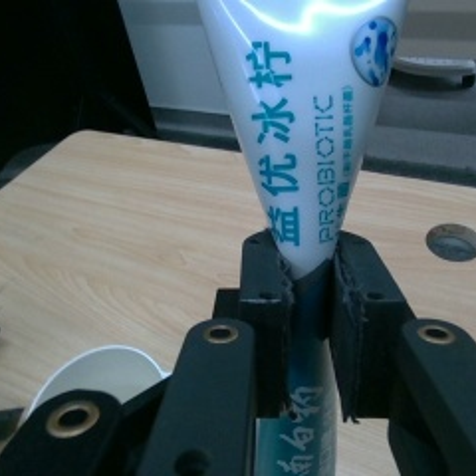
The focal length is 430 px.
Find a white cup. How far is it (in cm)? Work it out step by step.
Location: (114, 369)
Edges: (46, 382), (159, 368)
Apparent span = sqrt((159 - 46)**2 + (382 - 368)**2) = 114 px
Physical span ~ 6.2 cm
Distance = focal length * physical span / apparent span = 430 * 6.2 / 114 = 23.4 cm
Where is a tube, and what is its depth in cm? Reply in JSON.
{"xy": [304, 52], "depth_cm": 6.9}
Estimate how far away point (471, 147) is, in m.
1.459
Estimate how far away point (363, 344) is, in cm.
7.5
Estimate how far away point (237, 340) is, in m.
0.069
